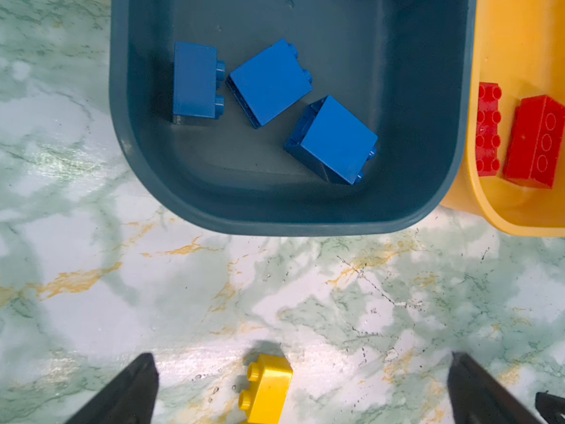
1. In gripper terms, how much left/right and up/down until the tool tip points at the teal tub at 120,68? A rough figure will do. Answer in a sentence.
Shift it 6 centimetres left and 7 centimetres up.
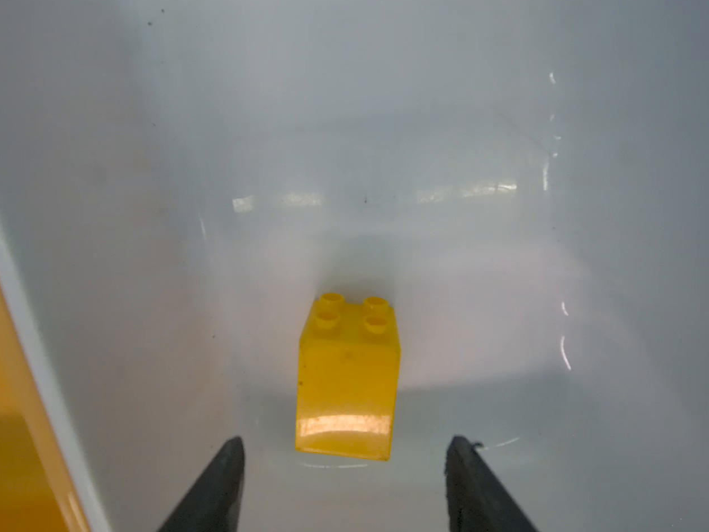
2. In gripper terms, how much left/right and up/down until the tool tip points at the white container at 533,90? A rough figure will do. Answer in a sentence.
Shift it 7 centimetres right and 7 centimetres up.
